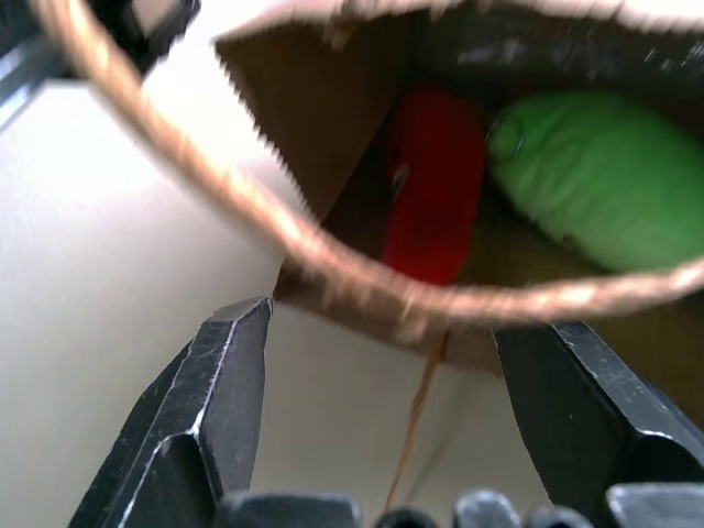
More than 1.3 in between the camera and point (325, 499)?
Options: Yes | No
=> Yes
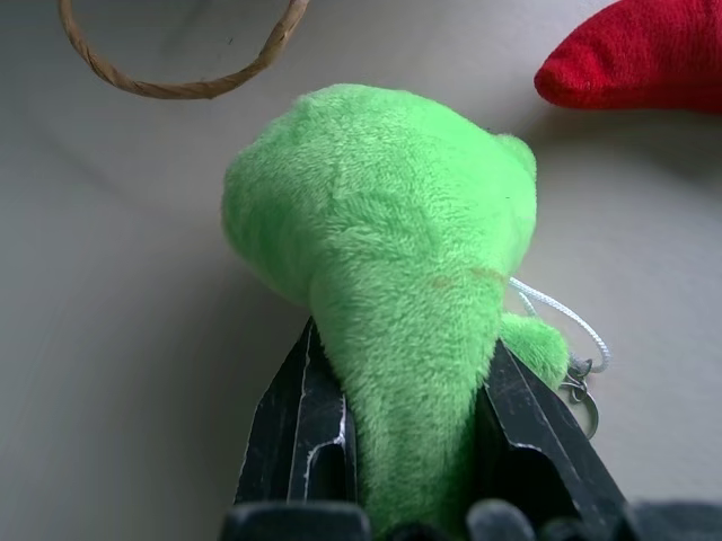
More than 1 in between the camera and point (361, 312)?
Options: No | Yes
=> Yes
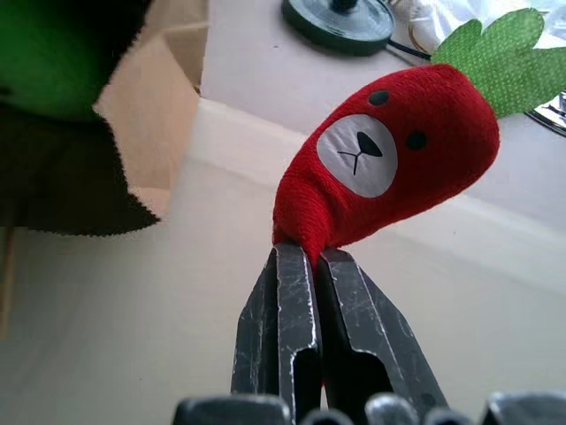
More than 3 in between the camera and point (146, 276)?
Options: Yes | No
=> Yes
